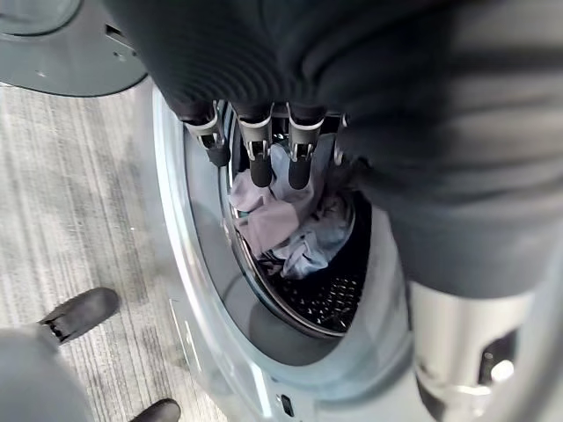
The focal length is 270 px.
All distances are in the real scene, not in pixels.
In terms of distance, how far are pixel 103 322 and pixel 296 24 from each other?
610mm

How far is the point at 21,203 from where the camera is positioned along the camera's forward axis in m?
0.463

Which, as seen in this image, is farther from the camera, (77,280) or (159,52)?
(77,280)

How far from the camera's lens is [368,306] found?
0.147 meters

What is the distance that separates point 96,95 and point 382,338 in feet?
1.285

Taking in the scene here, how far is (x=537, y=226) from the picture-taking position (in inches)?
2.10

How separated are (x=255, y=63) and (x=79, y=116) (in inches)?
24.79

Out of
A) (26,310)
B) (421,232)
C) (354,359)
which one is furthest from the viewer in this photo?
(26,310)

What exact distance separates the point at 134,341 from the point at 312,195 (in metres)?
0.460

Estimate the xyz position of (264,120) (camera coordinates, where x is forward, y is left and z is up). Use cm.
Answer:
(14.1, 1.3, 5.5)

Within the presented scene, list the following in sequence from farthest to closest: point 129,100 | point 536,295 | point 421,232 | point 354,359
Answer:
1. point 129,100
2. point 354,359
3. point 536,295
4. point 421,232

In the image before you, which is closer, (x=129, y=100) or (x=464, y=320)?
(x=464, y=320)

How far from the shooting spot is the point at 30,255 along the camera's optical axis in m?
0.463

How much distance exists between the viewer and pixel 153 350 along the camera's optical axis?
0.544 meters

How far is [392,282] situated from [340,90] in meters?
0.097

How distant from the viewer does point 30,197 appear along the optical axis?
0.470 m

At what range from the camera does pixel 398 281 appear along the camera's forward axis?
5.01 inches

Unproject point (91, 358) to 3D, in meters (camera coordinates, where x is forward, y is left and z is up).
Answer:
(0.490, 0.356, -0.235)

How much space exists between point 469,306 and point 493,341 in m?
0.012

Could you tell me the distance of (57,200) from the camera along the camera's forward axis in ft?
1.609

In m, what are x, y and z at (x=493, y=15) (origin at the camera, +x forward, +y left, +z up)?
(0.039, -0.029, 0.031)

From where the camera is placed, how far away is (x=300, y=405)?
0.226 metres

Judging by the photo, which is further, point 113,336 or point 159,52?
point 113,336
